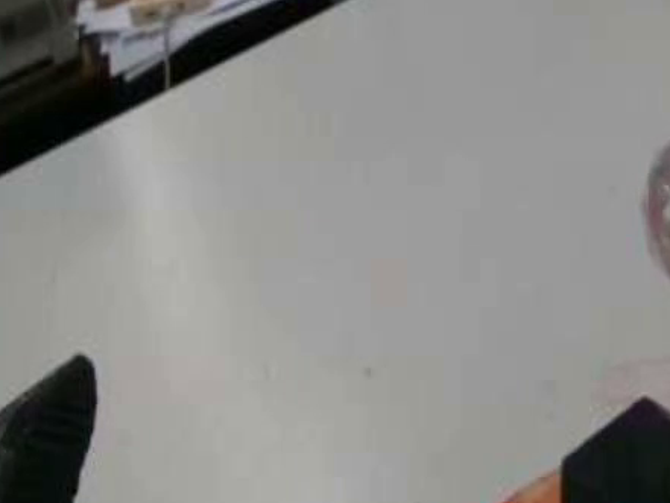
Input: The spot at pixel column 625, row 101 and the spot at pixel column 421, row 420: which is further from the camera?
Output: The spot at pixel column 625, row 101
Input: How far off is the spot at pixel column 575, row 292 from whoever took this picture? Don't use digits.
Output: Twenty centimetres
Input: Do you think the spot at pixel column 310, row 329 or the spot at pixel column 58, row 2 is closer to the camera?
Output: The spot at pixel column 310, row 329
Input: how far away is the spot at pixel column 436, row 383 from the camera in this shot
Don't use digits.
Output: Nineteen centimetres
